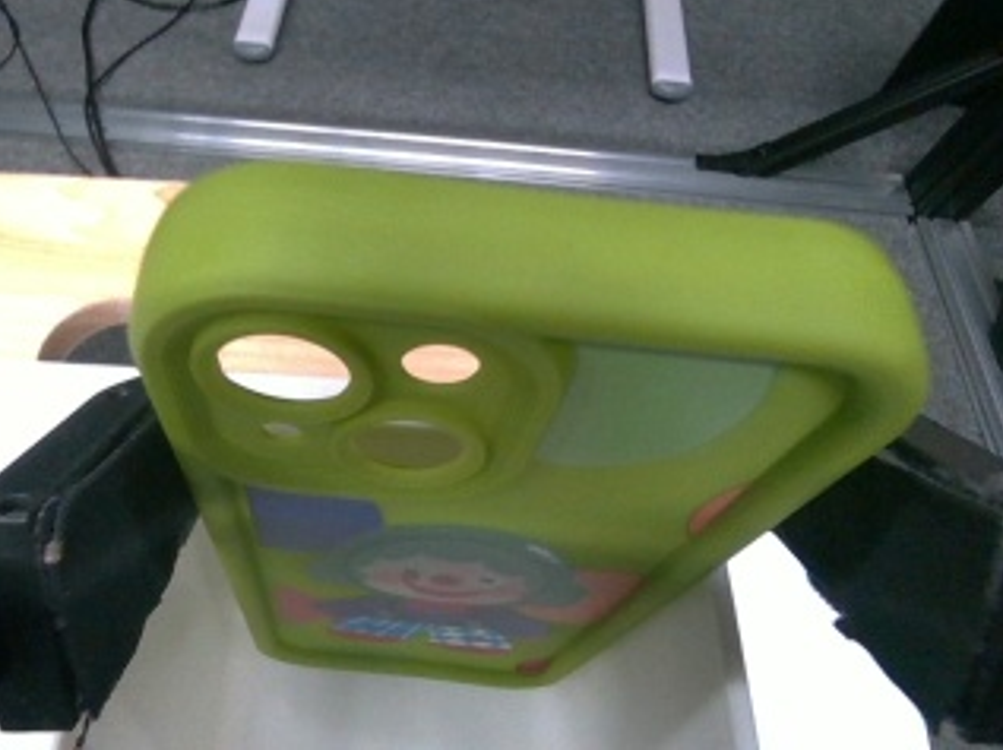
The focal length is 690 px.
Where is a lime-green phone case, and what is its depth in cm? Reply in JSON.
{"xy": [615, 368], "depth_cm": 5.9}
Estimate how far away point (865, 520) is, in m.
0.078
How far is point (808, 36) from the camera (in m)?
1.316
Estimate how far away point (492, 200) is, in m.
0.053
